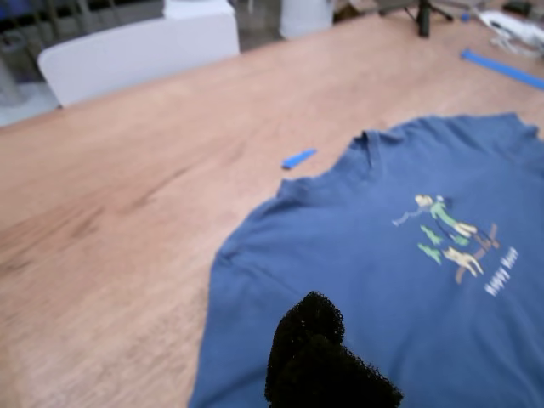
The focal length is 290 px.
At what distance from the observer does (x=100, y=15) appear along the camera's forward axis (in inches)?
103.26

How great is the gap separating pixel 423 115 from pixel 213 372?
0.514 meters

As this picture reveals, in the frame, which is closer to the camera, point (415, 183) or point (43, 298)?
point (43, 298)

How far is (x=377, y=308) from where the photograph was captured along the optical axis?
0.944ft

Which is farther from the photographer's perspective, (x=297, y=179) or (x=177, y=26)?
(x=177, y=26)

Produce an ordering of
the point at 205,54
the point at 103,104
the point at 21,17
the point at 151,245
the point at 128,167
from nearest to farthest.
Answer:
the point at 151,245
the point at 128,167
the point at 103,104
the point at 205,54
the point at 21,17

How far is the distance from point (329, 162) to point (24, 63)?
256.4cm

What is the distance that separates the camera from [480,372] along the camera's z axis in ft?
0.818

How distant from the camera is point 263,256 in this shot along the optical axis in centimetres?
32.6

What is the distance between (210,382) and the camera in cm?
23.8

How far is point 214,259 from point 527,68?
0.811 metres

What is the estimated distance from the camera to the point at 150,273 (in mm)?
314

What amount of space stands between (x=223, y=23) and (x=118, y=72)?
24.4cm

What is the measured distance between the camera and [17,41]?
1.955m

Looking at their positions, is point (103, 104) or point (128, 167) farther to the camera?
point (103, 104)

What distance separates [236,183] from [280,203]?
7.8cm

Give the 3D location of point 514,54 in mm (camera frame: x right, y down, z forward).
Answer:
(586, -354, 718)

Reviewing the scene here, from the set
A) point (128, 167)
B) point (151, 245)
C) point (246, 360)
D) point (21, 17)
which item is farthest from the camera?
point (21, 17)

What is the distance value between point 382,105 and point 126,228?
0.469m

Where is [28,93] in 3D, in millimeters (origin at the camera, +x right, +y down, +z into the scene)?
(-1469, -646, 1777)

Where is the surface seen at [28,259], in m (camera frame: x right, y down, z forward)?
(-0.265, 0.064, 0.321)

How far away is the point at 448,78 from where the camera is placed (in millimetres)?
623

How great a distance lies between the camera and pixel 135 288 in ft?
0.992
